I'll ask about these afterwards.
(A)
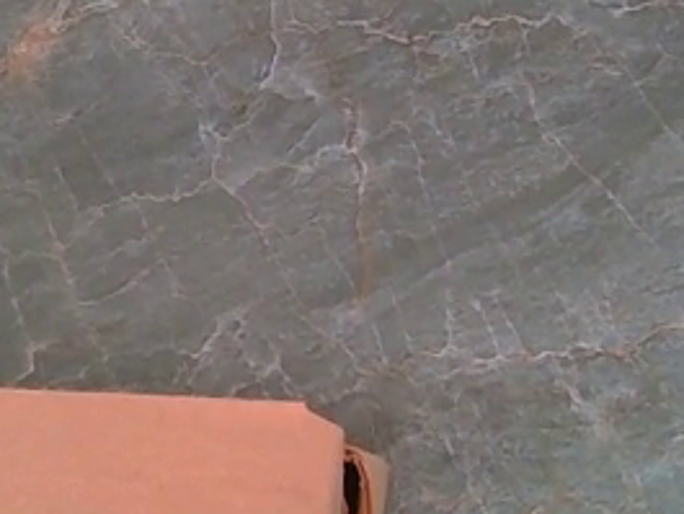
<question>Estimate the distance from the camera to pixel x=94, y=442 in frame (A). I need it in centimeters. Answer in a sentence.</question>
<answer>It's about 10.5 cm away.</answer>
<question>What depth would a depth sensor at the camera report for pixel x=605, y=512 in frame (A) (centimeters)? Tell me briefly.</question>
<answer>About 19.6 cm.</answer>
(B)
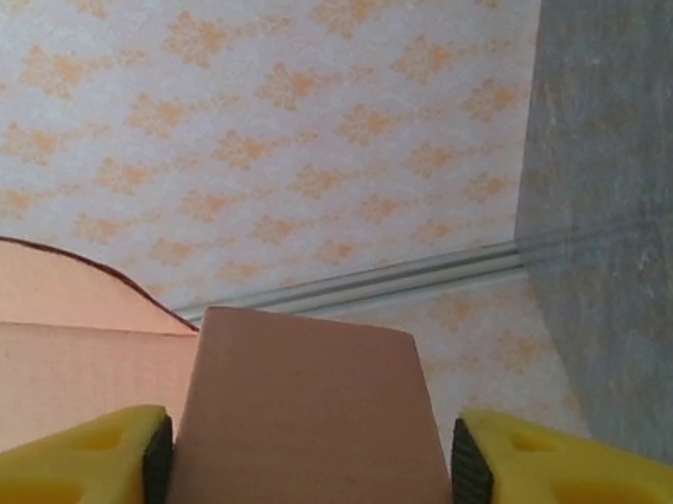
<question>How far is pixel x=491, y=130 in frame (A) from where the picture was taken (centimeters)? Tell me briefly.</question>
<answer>21.0 cm.</answer>
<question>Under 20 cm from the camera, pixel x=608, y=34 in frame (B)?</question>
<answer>no</answer>
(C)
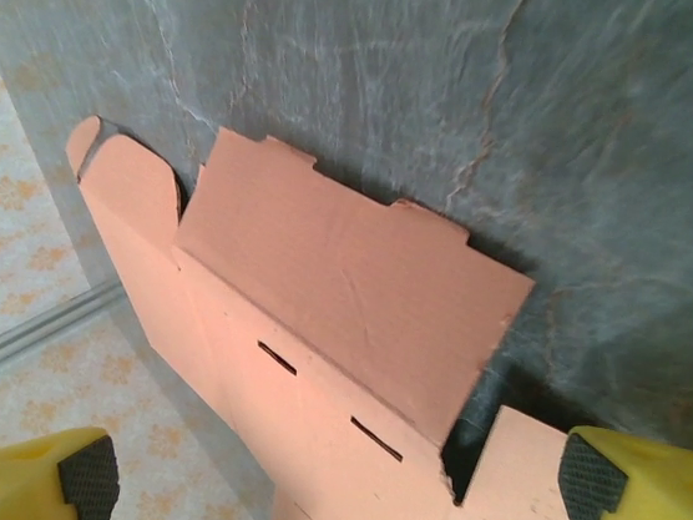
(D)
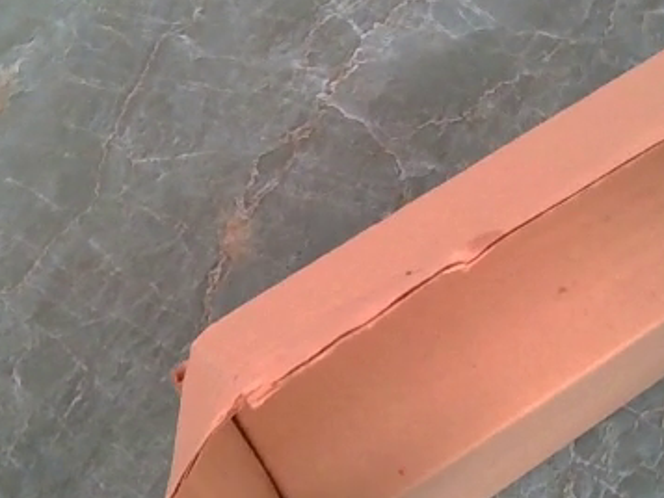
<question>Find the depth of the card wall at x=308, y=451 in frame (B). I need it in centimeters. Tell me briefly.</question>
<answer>Maybe 9.3 cm.</answer>
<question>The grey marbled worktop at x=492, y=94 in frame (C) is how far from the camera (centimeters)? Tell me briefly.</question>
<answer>Depth: 8.2 cm.</answer>
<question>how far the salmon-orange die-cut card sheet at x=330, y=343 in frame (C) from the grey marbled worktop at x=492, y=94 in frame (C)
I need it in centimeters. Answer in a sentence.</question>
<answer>They're about 6.8 cm apart.</answer>
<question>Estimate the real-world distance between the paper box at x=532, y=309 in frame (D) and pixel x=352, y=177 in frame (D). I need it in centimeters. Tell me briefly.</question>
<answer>About 13.7 cm apart.</answer>
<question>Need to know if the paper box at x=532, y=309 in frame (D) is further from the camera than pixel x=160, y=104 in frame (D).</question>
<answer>no</answer>
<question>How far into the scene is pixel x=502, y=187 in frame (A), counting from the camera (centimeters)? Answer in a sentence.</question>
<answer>Pixel x=502, y=187 in frame (A) sits about 20.8 cm away.</answer>
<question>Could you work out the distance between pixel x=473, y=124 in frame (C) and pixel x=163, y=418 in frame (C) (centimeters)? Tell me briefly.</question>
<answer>Looks like 77.3 cm.</answer>
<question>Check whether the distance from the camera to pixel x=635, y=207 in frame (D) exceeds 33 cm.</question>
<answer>no</answer>
